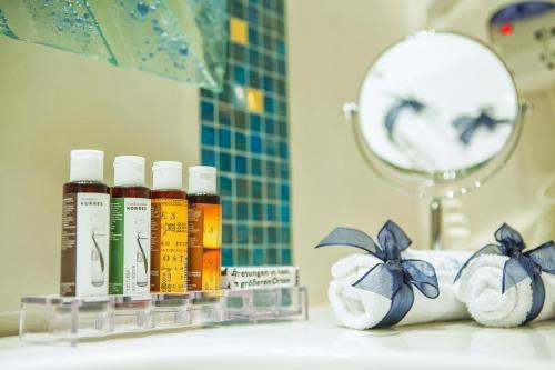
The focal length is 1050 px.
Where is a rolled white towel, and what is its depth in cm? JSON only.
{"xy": [379, 305], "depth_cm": 83.3}
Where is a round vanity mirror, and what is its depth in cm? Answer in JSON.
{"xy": [436, 113], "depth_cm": 119.9}
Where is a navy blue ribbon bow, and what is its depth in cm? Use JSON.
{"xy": [390, 269], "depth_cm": 83.7}
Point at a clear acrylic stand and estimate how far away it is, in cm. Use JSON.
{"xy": [152, 313], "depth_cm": 82.9}
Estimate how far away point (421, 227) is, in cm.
133.9
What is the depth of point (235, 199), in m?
1.063
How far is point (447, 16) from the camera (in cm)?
130.6
